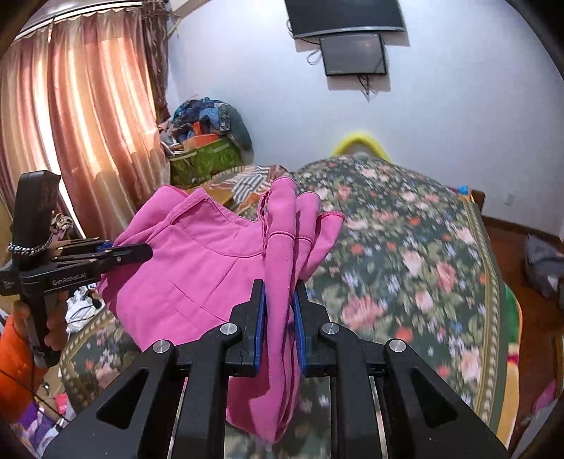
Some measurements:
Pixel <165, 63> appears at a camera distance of 1.431 metres.
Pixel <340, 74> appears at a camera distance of 1.036 metres.
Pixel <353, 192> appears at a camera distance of 0.575 metres.
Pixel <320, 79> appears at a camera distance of 1.167 metres.
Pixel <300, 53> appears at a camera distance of 1.093 metres.
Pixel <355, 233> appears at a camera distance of 0.406 metres.
